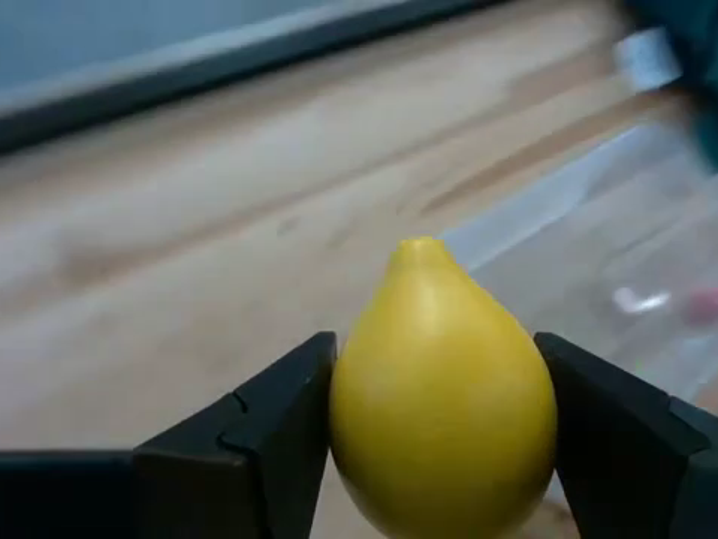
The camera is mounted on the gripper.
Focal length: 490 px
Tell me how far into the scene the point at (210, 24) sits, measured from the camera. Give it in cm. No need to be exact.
I'd say 35 cm.

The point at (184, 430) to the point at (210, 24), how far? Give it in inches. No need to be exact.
roughly 14 in

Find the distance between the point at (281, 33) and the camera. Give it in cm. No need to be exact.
36 cm, roughly.

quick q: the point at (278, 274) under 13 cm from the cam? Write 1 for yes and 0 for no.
0

